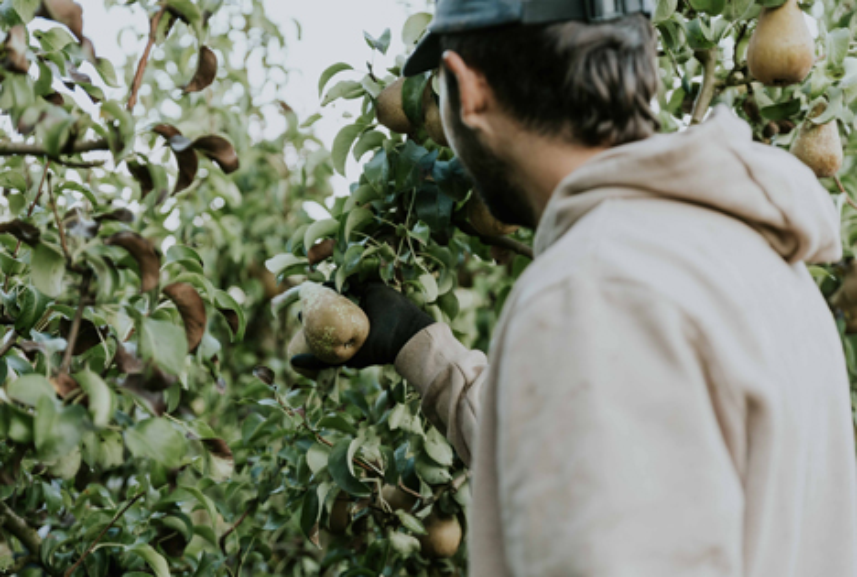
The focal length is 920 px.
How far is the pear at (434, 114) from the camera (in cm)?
135.8
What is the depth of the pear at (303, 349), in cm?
152.4
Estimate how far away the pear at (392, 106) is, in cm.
140.3
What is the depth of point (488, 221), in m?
1.474
